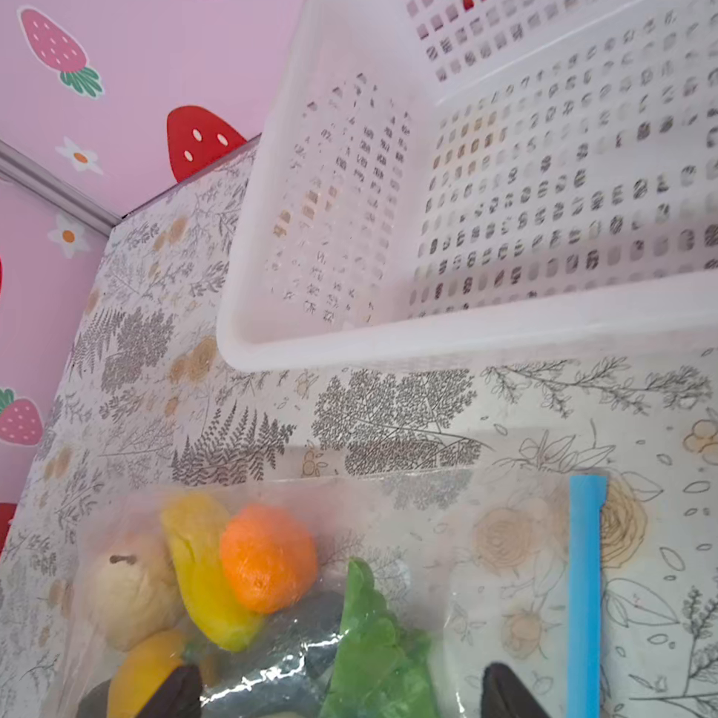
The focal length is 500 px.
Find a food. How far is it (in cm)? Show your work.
Pixel: (266, 541)
Opposite edges: (244, 509), (292, 603)
Span in pixels = √((292 − 244)² + (603 − 509)²) = 106 px
Real span ≈ 5.8 cm
Distance from the camera = focal length × real span / span in pixels = 500 × 5.8 / 106 = 27.4 cm
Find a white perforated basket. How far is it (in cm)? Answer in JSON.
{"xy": [558, 168], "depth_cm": 27.7}
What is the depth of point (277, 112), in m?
0.29
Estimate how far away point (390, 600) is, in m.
0.27
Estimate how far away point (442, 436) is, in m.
0.28
